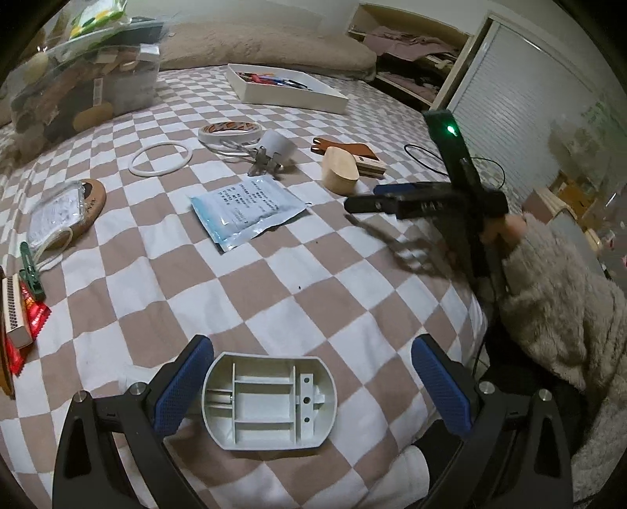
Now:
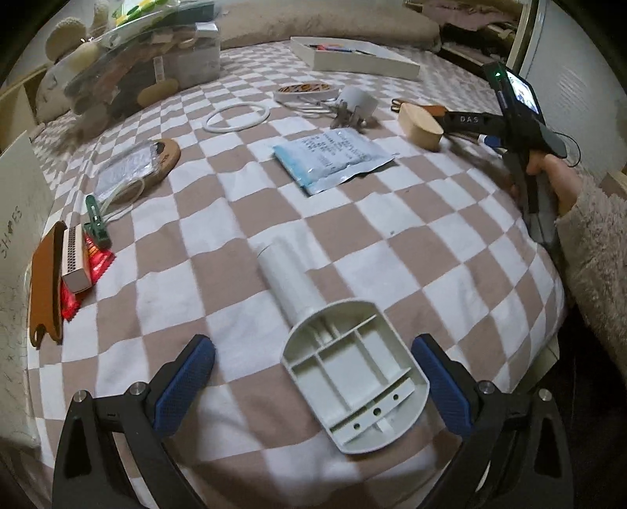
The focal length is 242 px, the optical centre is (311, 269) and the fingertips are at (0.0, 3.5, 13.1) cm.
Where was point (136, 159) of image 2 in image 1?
[66, 203]
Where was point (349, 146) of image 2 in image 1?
[263, 197]
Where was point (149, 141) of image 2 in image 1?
[78, 181]
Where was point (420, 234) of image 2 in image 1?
[327, 286]
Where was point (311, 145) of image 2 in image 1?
[227, 198]
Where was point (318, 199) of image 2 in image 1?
[231, 255]
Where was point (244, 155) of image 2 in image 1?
[164, 205]
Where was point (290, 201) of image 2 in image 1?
[205, 259]
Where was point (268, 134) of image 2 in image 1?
[189, 181]
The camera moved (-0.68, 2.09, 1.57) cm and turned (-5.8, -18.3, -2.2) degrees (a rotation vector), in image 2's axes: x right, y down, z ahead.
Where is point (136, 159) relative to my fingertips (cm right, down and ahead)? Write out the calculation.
In image 1: (66, 203)
Lens distortion: too large to triangulate
Estimated depth ≈ 17.1 cm
Right of the camera ≈ -16.9 cm
Down from the camera ≈ -10.7 cm
Offset = (right, down, depth) - fingertips = (-16.9, -10.7, 17.1) - (0.0, 3.5, 13.1) = (-16.9, -14.2, 4.0) cm
Between the fingers? no
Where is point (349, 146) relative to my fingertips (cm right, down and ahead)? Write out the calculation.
In image 1: (263, 197)
Lens distortion: too large to triangulate
Estimated depth ≈ 19.4 cm
Right of the camera ≈ 3.4 cm
Down from the camera ≈ -11.0 cm
Offset = (right, down, depth) - fingertips = (3.4, -11.0, 19.4) - (0.0, 3.5, 13.1) = (3.4, -14.5, 6.3) cm
Between the fingers? no
